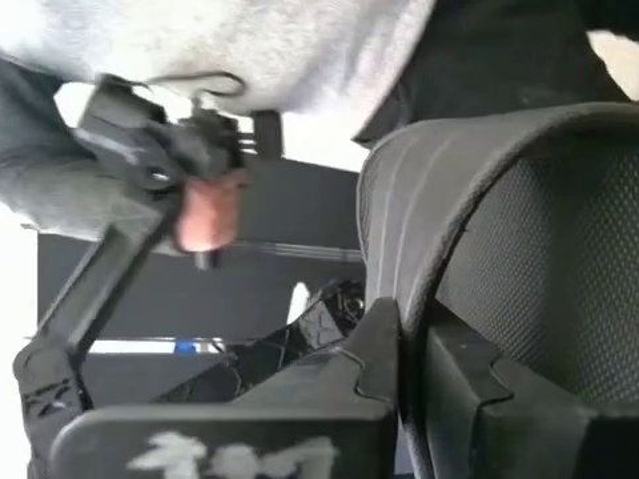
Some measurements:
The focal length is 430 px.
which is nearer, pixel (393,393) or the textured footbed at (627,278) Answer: pixel (393,393)
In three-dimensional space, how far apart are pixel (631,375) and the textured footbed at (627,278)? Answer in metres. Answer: approx. 0.03 metres
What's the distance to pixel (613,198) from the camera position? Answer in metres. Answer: approx. 0.12 metres
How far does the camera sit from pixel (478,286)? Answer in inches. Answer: approx. 6 inches
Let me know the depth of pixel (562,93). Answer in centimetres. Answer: approx. 37 centimetres
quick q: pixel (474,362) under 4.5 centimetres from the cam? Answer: nope
